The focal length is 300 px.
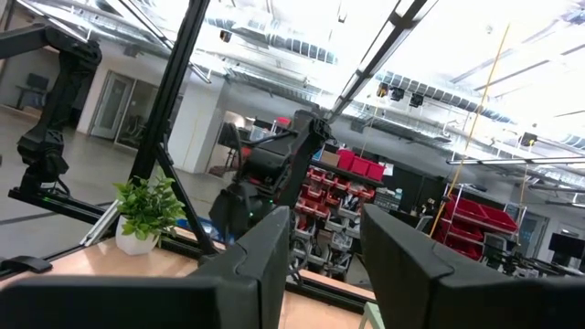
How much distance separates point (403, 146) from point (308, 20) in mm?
2545

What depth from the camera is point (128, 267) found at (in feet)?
1.931

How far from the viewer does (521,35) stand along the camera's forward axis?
2799 millimetres

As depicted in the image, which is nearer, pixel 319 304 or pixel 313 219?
pixel 319 304

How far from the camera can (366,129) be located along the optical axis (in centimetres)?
489.2

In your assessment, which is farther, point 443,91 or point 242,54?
point 242,54

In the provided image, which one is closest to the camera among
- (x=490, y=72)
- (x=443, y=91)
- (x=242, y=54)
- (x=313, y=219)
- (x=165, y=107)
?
(x=165, y=107)

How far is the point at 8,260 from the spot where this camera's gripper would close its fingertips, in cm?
61.9

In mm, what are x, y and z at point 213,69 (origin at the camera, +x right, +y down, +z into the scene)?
(-1425, -1700, 5171)

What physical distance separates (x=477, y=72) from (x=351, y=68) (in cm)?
154.3

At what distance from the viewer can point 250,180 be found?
19.90 inches

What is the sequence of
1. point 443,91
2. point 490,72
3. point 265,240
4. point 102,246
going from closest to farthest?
point 265,240 < point 102,246 < point 490,72 < point 443,91

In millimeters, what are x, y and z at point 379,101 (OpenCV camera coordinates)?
(1330, -1002, 4569)

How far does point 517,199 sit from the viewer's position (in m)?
4.713

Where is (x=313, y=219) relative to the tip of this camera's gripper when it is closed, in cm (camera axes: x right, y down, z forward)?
(16.1, 46.9, 257.8)

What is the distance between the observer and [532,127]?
13.224ft

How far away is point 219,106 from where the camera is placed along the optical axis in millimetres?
5260

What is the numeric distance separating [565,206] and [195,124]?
20.375 feet

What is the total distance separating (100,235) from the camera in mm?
651

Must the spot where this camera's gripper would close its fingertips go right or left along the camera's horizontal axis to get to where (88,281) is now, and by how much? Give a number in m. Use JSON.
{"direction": "left", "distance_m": 0.035}

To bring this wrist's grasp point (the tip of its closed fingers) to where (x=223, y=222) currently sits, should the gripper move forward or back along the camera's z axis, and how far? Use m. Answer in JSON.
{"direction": "forward", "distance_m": 0.343}

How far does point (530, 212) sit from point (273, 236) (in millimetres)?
5938

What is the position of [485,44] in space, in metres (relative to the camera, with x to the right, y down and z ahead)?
(2.026, -1.291, 3.078)

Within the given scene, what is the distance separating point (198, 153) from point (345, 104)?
2665 mm

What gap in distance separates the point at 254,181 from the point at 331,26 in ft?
11.520

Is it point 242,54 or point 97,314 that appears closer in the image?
point 97,314

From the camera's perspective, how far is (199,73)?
5264mm
